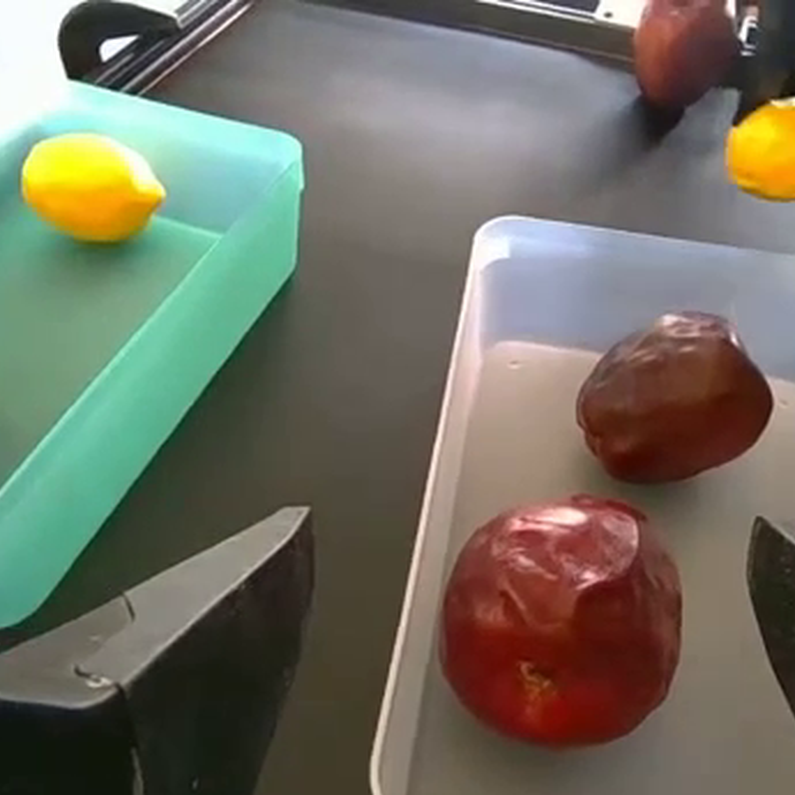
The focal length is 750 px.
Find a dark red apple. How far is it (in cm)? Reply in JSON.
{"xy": [563, 600], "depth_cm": 19.8}
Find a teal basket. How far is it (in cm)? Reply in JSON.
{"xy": [91, 332], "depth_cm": 35.5}
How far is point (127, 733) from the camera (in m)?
0.064
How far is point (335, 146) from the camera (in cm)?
47.1
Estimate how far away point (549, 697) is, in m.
0.199
